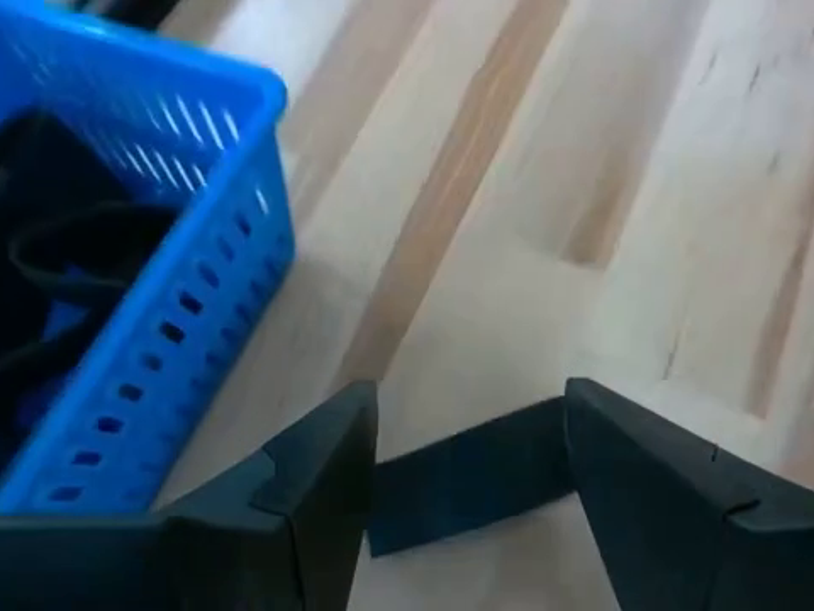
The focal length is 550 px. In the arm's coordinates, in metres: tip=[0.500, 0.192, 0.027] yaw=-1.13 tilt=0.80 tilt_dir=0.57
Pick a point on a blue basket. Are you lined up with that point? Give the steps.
Blue basket: pixel (173, 109)
Going straight down, the gripper lands at: (482, 425)
Error right in the image ~ -0.067 m
Error up in the image ~ 0.068 m
Image right, in the arm's axes = (cos(yaw), sin(yaw)) = (cos(-1.13), sin(-1.13)) = (0.427, -0.904)
Image up, in the arm's axes = (-sin(yaw), cos(yaw)) = (0.904, 0.427)
Move = error right * image right + error up * image up = -0.067 * (0.427, -0.904) + 0.068 * (0.904, 0.427) = (0.033, 0.090) m
Target = tip + move = (0.500, 0.192) + (0.033, 0.090) = (0.533, 0.282) m
Distance to move = sqrt(0.033**2 + 0.090**2) = 0.096 m
Lined up (within 0.02 m)? 0.096 >= 0.02, so no
